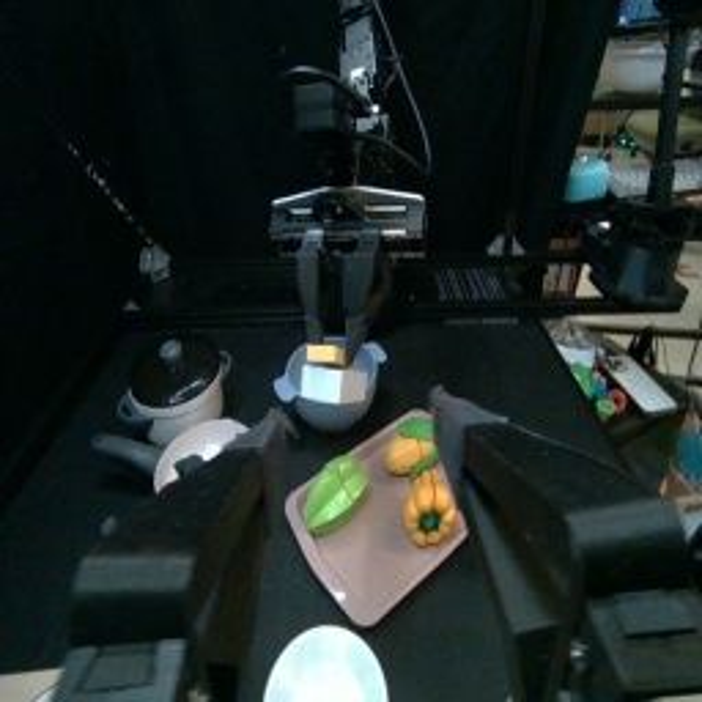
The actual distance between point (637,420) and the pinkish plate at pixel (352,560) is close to 68.8 centimeters.
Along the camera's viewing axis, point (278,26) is 72.6 centimeters out.
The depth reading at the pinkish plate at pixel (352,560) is 42.5 centimeters.
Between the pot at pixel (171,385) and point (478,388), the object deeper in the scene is point (478,388).
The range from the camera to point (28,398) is 56.7 centimeters.
